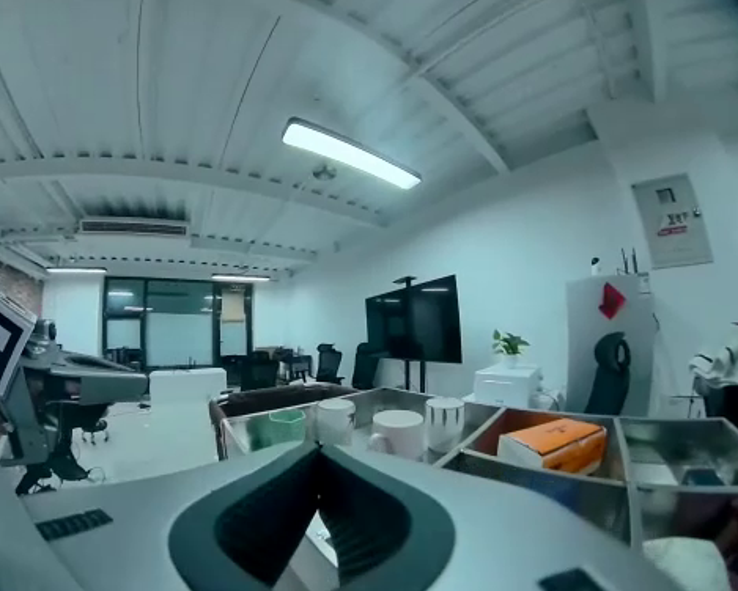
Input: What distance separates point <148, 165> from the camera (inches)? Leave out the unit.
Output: 58.5
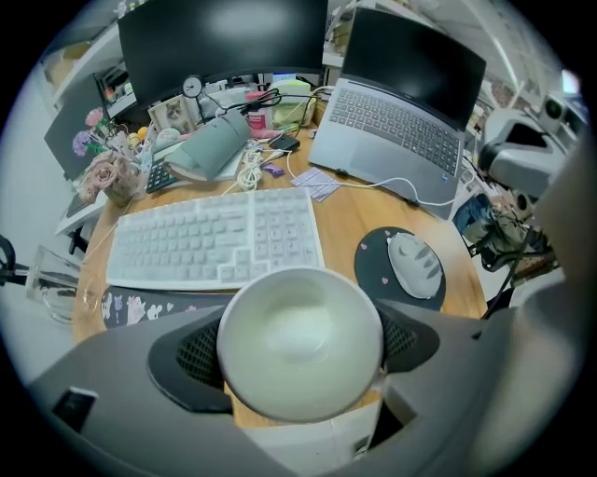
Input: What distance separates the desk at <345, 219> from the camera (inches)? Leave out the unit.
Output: 9.5
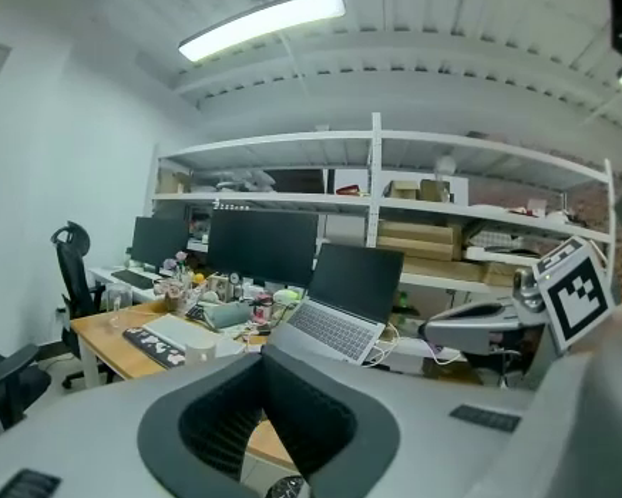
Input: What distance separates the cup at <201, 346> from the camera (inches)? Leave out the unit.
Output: 18.0
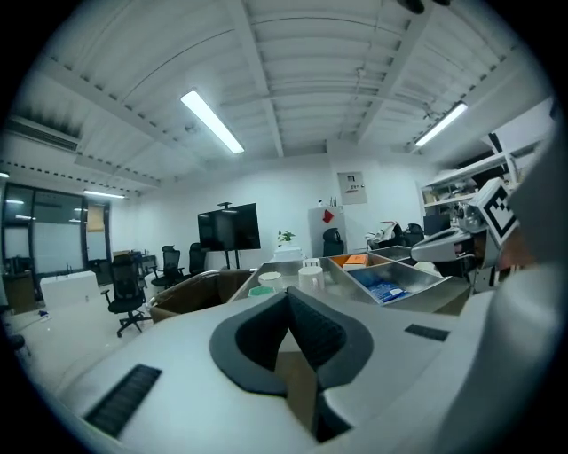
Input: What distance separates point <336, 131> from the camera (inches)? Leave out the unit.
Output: 82.1
